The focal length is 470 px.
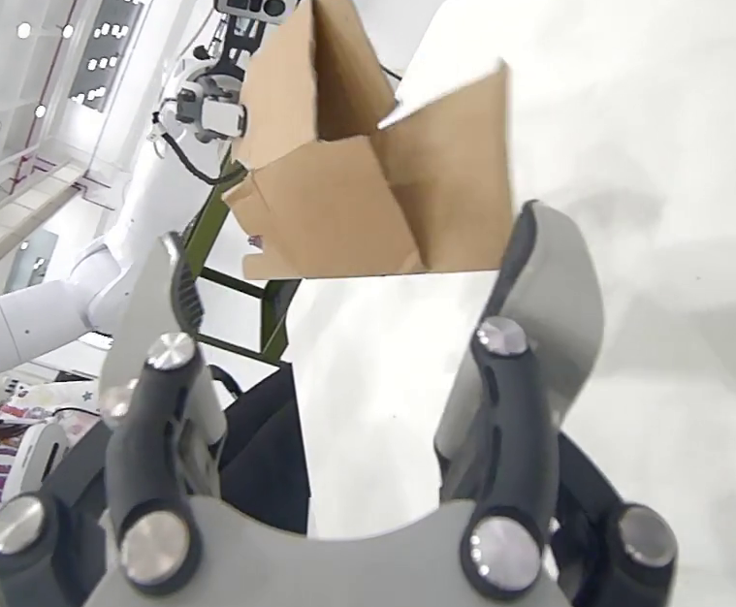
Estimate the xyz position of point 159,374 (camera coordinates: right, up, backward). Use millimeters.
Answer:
(-37, -12, -84)

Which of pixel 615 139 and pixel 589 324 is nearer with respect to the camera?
pixel 589 324

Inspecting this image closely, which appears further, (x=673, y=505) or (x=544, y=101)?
(x=544, y=101)

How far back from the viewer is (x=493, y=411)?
80mm

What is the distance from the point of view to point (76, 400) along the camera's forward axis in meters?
0.982

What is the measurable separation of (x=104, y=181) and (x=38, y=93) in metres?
1.490

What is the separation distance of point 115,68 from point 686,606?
714.6cm

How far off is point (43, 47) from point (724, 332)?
7.544 m

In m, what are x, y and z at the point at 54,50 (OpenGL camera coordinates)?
(-4.212, 3.338, -5.427)

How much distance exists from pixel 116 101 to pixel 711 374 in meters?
6.960

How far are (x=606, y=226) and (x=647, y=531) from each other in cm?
26.3

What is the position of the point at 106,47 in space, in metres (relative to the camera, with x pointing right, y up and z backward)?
(-3.473, 3.359, -5.409)

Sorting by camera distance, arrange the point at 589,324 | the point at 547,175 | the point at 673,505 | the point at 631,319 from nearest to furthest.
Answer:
the point at 589,324 → the point at 673,505 → the point at 631,319 → the point at 547,175

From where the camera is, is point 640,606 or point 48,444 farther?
point 48,444

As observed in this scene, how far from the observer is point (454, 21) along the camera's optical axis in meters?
0.557

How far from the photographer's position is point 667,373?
24.5 centimetres

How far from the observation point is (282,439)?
35.33 inches

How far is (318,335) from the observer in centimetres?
69.4

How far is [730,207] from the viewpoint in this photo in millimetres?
231

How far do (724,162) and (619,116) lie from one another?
90mm

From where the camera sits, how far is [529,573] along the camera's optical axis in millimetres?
62

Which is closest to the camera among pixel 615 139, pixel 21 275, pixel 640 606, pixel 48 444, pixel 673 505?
pixel 640 606

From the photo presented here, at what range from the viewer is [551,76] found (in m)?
0.376
